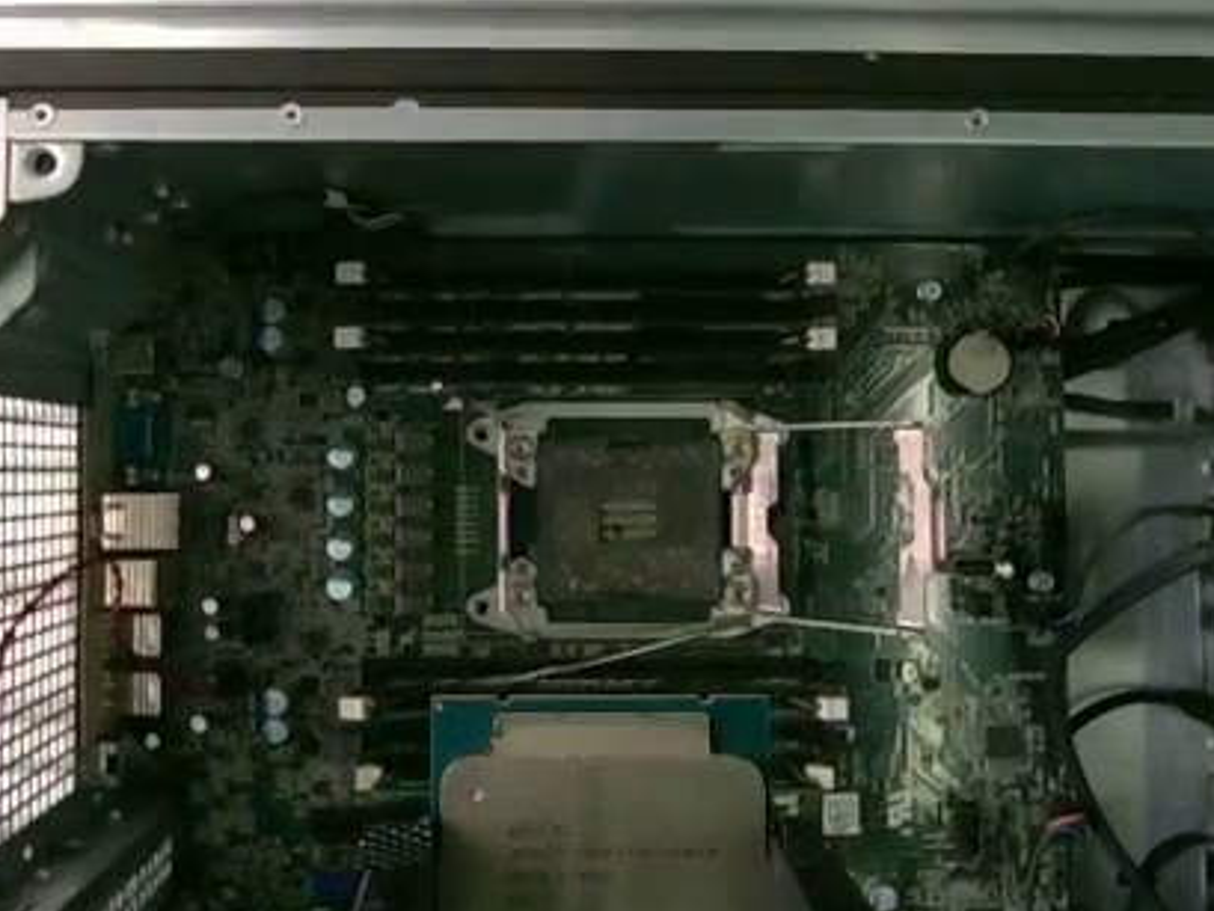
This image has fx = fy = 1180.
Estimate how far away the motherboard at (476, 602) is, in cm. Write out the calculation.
Physical size ≈ 29.6 cm
Endpoints: (106, 590), (1049, 622)
Apparent size = √((1049 - 106)² + (622 - 590)²) = 944 px
Distance = focal length · physical size / apparent size = 1180 · 29.6 / 944 = 37.0 cm
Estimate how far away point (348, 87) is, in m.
0.235
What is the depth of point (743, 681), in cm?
37.4
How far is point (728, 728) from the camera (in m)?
0.161
